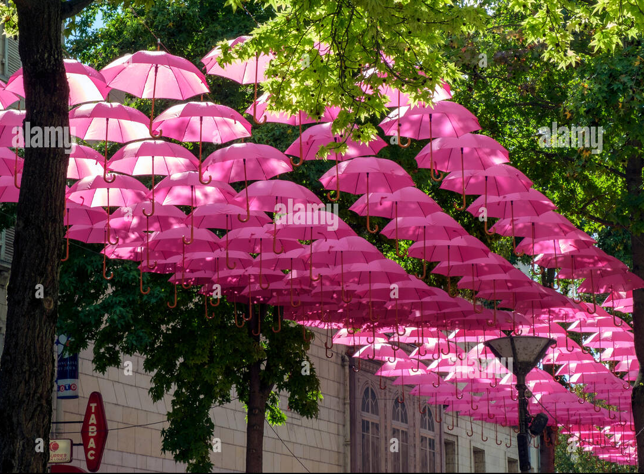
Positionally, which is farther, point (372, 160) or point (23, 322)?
point (372, 160)

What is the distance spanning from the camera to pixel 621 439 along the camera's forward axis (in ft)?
136

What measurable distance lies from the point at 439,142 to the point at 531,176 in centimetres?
646

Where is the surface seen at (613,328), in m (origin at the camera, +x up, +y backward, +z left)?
(-2.09, -24.48, -6.68)

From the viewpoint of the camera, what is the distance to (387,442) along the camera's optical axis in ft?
123

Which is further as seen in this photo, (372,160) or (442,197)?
(442,197)

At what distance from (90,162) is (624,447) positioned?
117 feet

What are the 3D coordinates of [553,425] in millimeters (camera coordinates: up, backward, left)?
(-6131, -34771, -7555)

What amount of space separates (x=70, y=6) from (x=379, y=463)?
28.1 meters

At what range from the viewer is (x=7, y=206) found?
58.4 feet

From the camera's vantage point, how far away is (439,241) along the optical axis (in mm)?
16294

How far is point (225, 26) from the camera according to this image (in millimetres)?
20653

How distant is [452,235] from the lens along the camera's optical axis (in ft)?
53.9

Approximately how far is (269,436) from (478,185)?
586 inches

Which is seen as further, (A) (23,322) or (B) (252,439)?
(B) (252,439)

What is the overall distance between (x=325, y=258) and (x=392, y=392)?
76.4 ft

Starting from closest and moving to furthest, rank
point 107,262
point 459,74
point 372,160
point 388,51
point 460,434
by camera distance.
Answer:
point 388,51 → point 459,74 → point 372,160 → point 107,262 → point 460,434

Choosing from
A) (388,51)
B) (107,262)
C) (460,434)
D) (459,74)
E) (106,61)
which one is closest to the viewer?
(388,51)

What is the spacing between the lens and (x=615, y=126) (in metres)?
17.5

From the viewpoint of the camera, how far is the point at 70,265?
1772 centimetres

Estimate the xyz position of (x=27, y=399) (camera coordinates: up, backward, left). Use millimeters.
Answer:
(-1361, -8864, 2465)

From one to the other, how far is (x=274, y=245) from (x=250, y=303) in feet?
10.1

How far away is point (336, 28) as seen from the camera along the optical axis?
10796 millimetres
